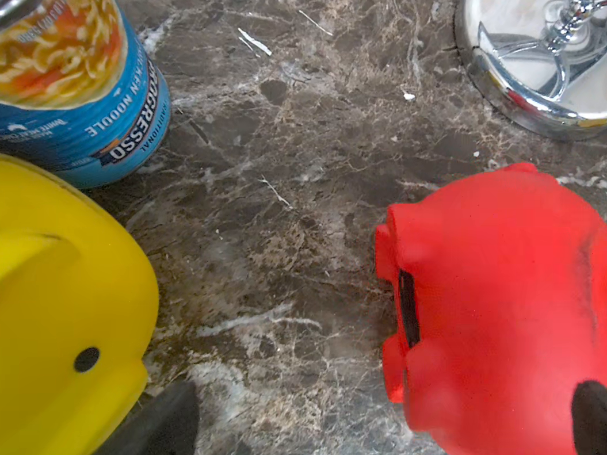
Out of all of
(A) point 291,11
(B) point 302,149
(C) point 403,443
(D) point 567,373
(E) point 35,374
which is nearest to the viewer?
(D) point 567,373

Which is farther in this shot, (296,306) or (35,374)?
(296,306)

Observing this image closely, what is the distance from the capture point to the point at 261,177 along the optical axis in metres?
0.230

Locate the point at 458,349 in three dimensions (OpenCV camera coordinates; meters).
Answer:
(0.051, 0.037, 0.123)

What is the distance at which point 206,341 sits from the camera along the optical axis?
0.213m

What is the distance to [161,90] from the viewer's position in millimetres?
225

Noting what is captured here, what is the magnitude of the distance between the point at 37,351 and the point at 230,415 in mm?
99

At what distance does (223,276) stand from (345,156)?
92mm

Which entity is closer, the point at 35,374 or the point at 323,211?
the point at 35,374

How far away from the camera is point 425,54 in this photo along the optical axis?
0.247 metres

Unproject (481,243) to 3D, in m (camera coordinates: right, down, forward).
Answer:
(0.060, 0.005, 0.123)

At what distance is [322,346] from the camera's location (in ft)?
0.692

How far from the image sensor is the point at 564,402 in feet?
0.361

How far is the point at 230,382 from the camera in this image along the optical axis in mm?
209

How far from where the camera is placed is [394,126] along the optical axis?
0.236 m

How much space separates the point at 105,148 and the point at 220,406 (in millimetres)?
127

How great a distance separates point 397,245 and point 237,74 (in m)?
0.162

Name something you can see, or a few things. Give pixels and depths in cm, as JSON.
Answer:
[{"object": "tin can", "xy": [15, 21], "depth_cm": 13.1}]
